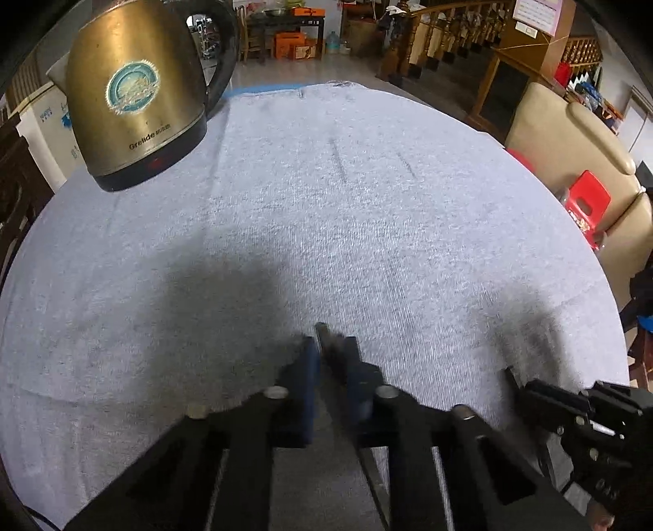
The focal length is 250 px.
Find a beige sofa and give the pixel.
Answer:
(571,135)

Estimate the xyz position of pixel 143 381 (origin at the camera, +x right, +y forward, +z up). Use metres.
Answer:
(-0.108, 0.110, -0.060)

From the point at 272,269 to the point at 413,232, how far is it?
10.5cm

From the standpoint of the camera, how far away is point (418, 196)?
0.649 feet

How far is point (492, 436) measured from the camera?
0.054m

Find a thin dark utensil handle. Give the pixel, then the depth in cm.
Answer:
(326, 341), 13.1 cm

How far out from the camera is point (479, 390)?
0.123 metres

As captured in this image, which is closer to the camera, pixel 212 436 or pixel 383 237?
pixel 212 436

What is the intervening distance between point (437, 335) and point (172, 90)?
0.310 m

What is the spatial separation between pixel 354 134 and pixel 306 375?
0.252 m

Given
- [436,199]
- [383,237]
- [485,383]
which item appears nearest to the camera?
[485,383]

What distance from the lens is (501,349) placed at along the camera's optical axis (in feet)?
0.447

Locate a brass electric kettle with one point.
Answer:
(135, 90)

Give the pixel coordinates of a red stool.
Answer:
(588, 200)

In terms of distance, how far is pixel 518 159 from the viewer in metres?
1.050

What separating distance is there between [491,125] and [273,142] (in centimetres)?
203.0

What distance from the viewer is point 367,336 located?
0.137 m

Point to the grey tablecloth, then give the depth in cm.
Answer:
(367, 228), 17.4 cm

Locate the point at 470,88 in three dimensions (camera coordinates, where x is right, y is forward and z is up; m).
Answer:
(1.353, 1.514, 1.798)

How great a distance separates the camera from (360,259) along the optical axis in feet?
0.529

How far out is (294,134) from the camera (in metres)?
0.233

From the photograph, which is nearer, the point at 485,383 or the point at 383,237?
the point at 485,383
